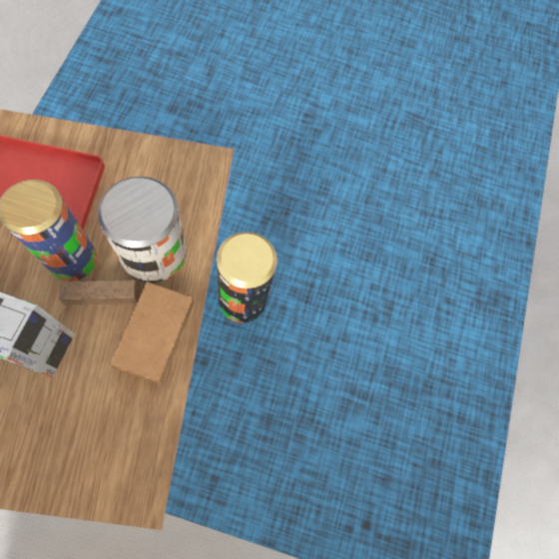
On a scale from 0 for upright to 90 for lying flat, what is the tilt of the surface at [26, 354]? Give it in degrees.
0°.

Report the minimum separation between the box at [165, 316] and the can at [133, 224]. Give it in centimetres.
0.4 centimeters.

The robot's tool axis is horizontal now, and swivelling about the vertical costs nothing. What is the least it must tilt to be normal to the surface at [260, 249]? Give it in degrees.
90°.

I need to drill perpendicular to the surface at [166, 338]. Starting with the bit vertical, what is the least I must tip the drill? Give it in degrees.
0°.

